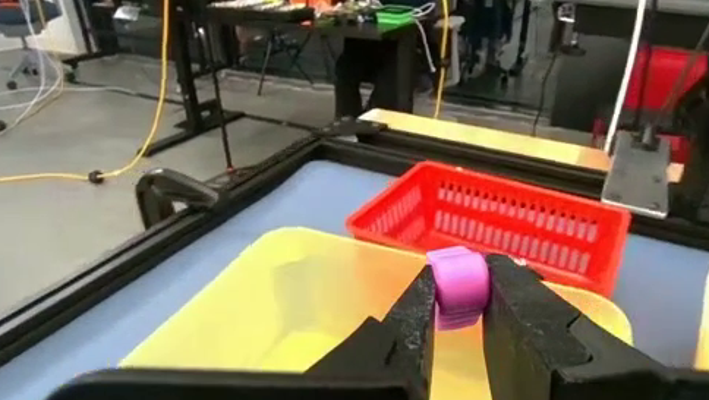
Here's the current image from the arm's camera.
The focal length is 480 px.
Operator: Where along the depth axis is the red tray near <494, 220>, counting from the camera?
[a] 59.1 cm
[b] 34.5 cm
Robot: [b] 34.5 cm
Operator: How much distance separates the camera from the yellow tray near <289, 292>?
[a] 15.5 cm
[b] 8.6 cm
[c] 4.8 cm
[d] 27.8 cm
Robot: [d] 27.8 cm
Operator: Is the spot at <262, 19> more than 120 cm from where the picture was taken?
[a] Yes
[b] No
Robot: [a] Yes
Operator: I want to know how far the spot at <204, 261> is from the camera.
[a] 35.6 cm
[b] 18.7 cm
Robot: [a] 35.6 cm
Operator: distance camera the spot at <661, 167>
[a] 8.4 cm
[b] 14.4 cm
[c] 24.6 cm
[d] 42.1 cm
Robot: [d] 42.1 cm
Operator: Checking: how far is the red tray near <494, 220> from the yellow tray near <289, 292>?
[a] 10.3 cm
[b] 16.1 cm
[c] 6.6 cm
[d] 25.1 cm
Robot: [b] 16.1 cm
